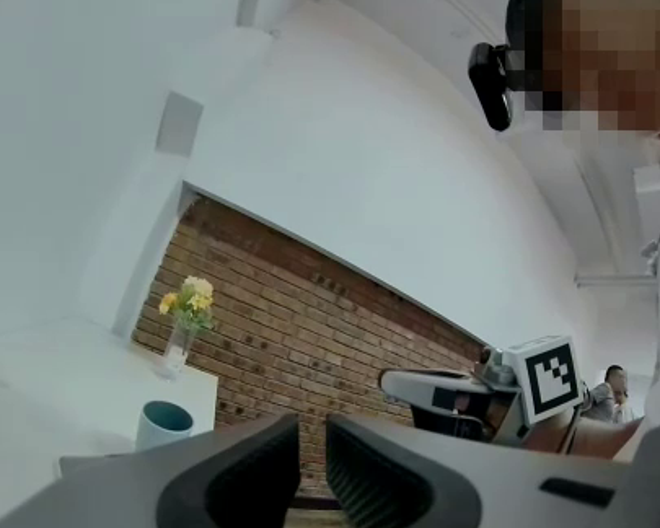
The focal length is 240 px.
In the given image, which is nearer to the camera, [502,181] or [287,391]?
[287,391]

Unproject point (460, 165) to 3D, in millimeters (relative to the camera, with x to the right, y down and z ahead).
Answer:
(844, -657, 1502)

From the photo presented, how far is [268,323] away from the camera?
1.11 metres

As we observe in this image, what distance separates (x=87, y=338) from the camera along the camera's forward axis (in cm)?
55.0

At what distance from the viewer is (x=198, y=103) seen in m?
0.72

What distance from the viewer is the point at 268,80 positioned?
3.382 ft

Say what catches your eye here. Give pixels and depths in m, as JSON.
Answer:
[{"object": "cup", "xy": [167, 421], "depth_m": 0.290}]

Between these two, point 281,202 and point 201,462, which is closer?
point 201,462

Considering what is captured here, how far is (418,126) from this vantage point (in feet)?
4.51

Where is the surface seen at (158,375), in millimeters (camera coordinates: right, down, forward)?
(-532, 334, 609)

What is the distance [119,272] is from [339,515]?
181.7cm

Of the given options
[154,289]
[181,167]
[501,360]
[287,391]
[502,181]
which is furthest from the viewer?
[502,181]

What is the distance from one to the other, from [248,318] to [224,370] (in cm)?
27.6

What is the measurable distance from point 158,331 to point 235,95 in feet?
3.63

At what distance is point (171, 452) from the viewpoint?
0.06 meters

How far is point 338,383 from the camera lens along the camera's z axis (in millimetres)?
1222

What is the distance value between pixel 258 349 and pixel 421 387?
102.4 centimetres

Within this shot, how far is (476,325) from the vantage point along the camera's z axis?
1.48 meters
